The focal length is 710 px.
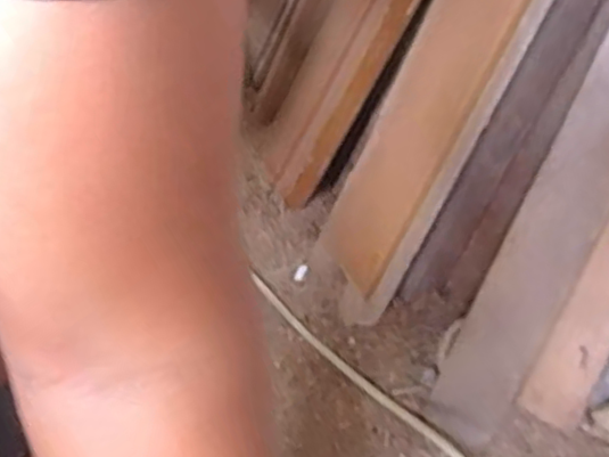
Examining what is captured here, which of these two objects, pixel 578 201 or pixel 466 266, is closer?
pixel 578 201

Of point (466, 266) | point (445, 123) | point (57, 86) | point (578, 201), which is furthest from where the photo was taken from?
point (466, 266)

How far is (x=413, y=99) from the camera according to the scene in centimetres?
78.9

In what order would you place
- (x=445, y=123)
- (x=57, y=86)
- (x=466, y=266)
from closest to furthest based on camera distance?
(x=57, y=86)
(x=445, y=123)
(x=466, y=266)

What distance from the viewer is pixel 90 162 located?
0.545ft

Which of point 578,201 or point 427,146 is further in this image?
point 427,146

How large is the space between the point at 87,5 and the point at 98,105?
0.077 feet

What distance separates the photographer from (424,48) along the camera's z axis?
0.783 metres

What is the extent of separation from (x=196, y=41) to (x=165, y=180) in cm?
3.6

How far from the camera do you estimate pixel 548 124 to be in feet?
2.511

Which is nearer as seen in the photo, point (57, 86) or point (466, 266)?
point (57, 86)

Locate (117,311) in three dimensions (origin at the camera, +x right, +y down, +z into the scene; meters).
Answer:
(-0.051, 0.022, 0.191)

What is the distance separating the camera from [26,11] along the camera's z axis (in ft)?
0.480

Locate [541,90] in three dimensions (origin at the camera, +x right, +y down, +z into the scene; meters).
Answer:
(0.251, -0.148, 0.764)

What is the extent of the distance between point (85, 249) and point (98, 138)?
0.099ft

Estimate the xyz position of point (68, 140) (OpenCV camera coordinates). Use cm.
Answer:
(-5.5, -2.1, 16.1)

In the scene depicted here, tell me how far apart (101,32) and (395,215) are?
653 millimetres

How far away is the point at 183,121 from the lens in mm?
176

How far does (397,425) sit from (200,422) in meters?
0.540

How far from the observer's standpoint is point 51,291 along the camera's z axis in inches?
7.38

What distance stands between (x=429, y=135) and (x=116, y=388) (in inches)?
23.86

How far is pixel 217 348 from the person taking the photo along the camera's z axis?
207 millimetres

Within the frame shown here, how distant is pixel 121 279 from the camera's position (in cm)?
18.5
